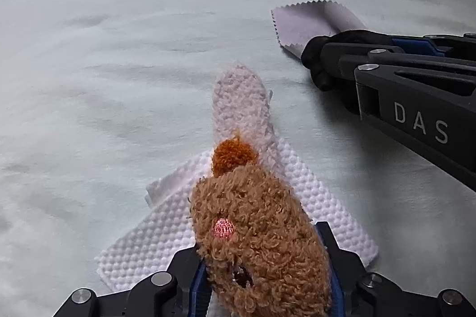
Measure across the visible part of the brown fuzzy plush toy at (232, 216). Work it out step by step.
Actual size: about 3.3 cm
Opposite edges: (194, 231), (293, 194)
Size in the image = sqrt((293 - 194)^2 + (231 - 194)^2) = 106 px
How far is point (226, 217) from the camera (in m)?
0.08
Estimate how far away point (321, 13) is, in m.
0.18
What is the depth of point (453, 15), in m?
0.21
